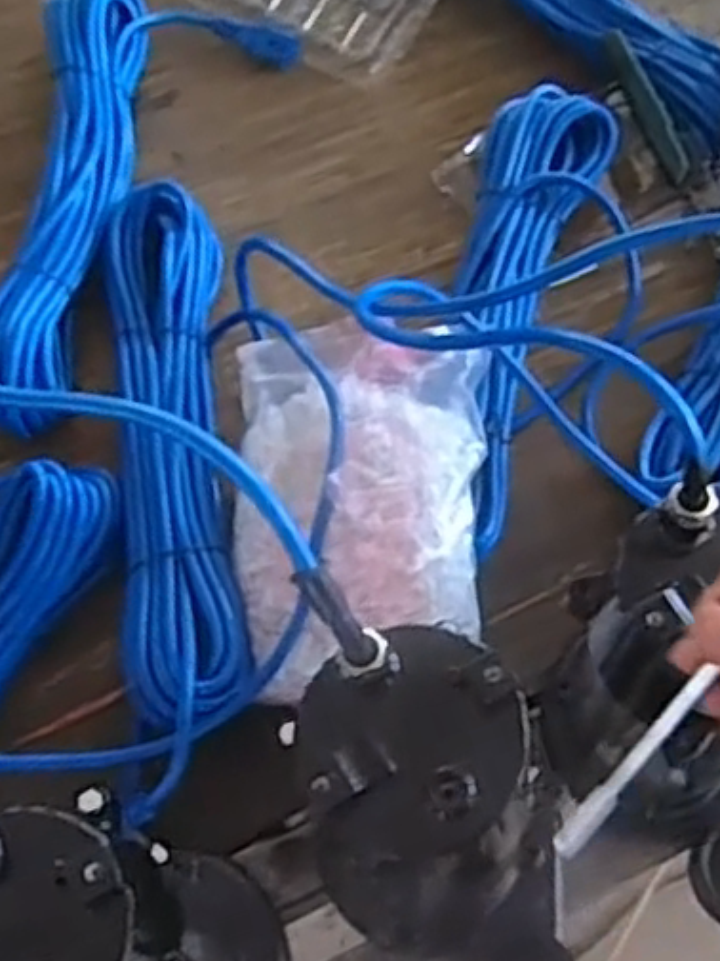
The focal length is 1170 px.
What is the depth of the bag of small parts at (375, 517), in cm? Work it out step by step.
Endpoints: (303, 331), (298, 701)
Actual span ≈ 20.3 cm
Span in the image = √((303 − 298)² + (701 − 331)²) = 370 px
Depth = focal length × actual span / span in the image = 1170 × 20.3 / 370 = 64.2 cm
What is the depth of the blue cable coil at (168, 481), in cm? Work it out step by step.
Endpoints: (158, 180), (194, 717)
Actual span ≈ 31.2 cm
Span in the image = √((194 − 158)² + (717 − 180)²) = 538 px
Depth = focal length × actual span / span in the image = 1170 × 31.2 / 538 = 67.9 cm
